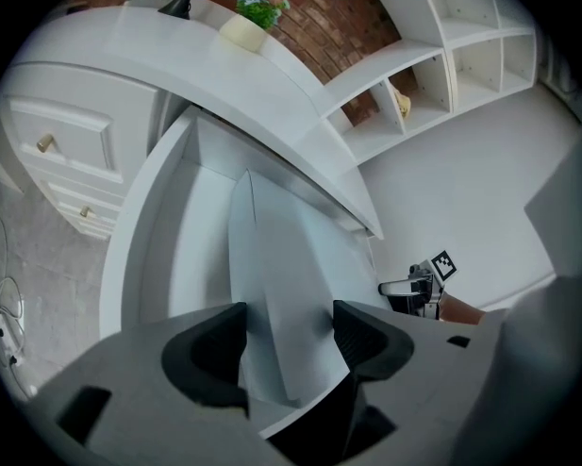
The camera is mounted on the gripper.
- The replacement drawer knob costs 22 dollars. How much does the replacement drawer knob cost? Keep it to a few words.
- 22 dollars
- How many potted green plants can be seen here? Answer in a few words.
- One potted plant
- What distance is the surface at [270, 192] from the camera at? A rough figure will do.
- Approximately 139 millimeters.
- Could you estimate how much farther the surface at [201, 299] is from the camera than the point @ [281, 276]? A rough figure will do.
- Around 49 millimeters, I think.
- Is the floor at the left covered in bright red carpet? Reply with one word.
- No
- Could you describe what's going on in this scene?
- A gripper with black fingertips is reaching into an open white drawer, where a pale, flat-sided object sits between its fingers. Around it are white cabinets with small knobs, white cubby shelves, a brick-patterned surface and a potted green plant. Another device with a black-and-white square marker is visible at the right.
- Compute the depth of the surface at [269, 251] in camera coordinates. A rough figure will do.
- That's 100 millimeters.
